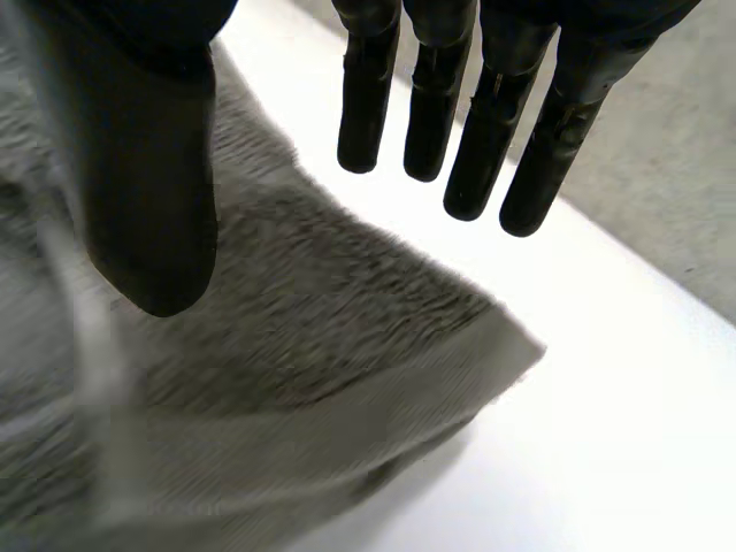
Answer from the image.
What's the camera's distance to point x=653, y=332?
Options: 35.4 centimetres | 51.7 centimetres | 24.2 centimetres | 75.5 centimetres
35.4 centimetres
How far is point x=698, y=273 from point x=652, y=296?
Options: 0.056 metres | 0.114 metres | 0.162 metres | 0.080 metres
0.114 metres
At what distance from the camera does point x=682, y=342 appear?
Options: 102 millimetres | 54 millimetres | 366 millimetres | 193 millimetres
366 millimetres
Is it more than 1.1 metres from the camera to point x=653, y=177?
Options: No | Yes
No
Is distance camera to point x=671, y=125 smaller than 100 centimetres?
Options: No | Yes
Yes
